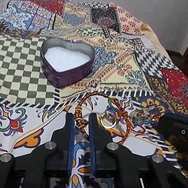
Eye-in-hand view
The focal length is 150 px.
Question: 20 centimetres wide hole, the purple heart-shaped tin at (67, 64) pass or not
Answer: yes

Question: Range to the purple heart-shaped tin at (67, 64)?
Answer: 248 millimetres.

